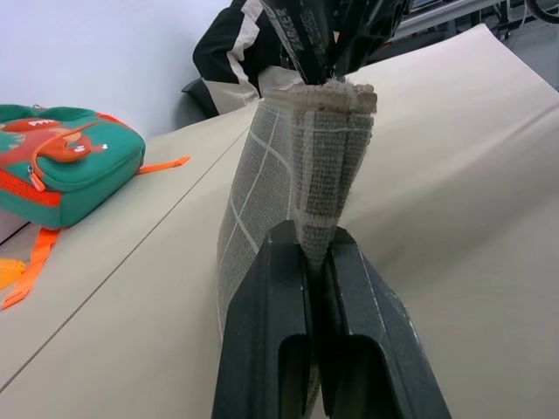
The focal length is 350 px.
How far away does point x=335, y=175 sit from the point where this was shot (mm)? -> 66
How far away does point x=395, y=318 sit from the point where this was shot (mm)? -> 62
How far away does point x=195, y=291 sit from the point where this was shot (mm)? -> 258
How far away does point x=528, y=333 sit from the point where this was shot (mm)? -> 139
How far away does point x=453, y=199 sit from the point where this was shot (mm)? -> 230
